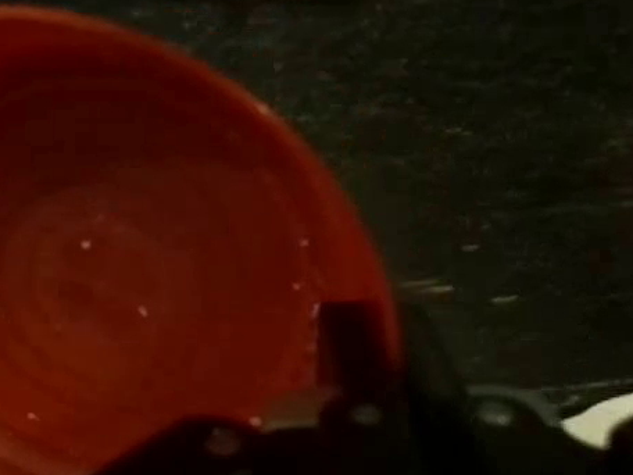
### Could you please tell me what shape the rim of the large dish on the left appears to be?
Round, a circular curve

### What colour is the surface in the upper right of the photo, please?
The surface is very dark, close to black.

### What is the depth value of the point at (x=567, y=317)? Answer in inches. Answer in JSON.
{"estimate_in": 24.4}

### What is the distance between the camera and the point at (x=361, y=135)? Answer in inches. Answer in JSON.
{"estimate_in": 22.1}

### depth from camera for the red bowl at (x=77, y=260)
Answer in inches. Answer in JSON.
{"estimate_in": 8.0}

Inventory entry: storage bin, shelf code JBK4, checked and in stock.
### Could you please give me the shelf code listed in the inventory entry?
The shelf code listed is JBK4.

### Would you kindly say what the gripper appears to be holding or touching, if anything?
It seems to be at the edge of a bowl

